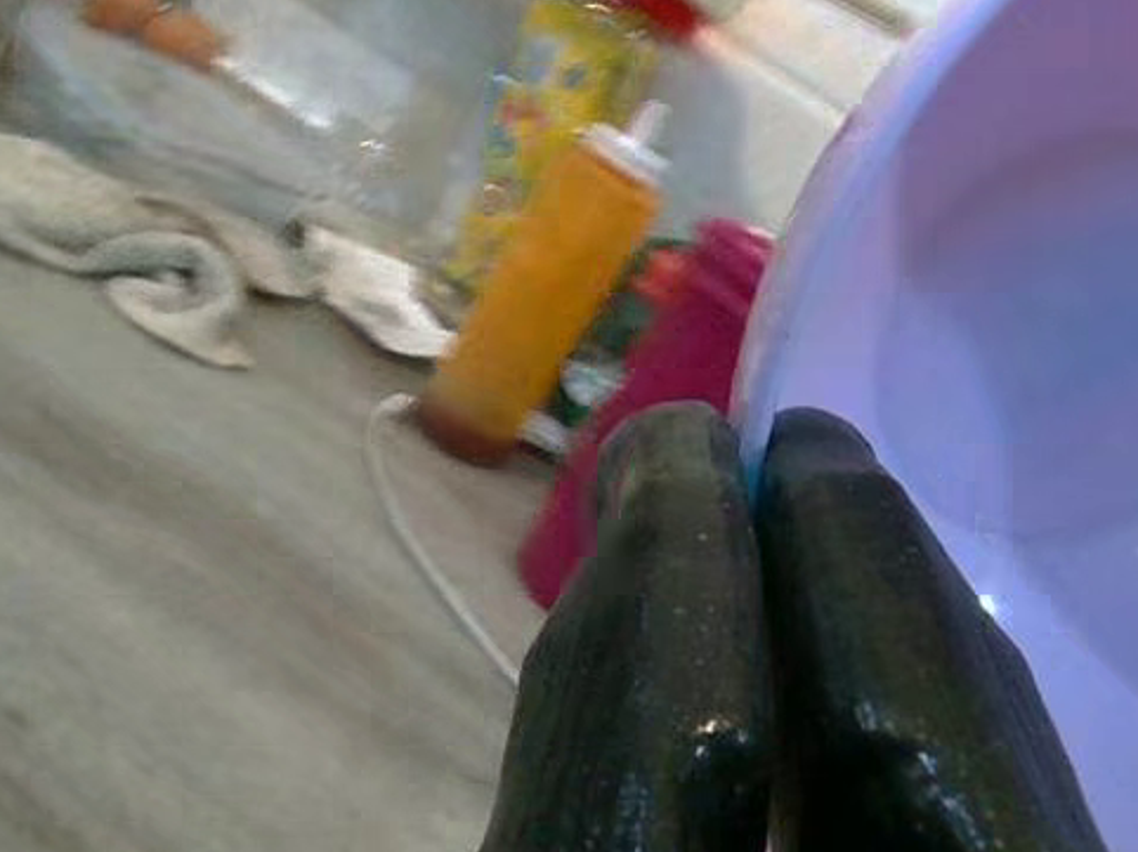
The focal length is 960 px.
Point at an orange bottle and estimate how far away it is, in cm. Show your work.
Position in the image: (596, 204)
Edge pixels: (446, 450), (656, 105)
Apparent size = √((656 − 446)² + (450 − 105)²) = 404 px
Actual size ≈ 17.9 cm
Distance = focal length × actual size ÷ apparent size = 960 × 17.9 ÷ 404 = 42.5 cm
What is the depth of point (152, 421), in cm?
32.7
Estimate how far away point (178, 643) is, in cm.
24.7
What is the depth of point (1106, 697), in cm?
13.9
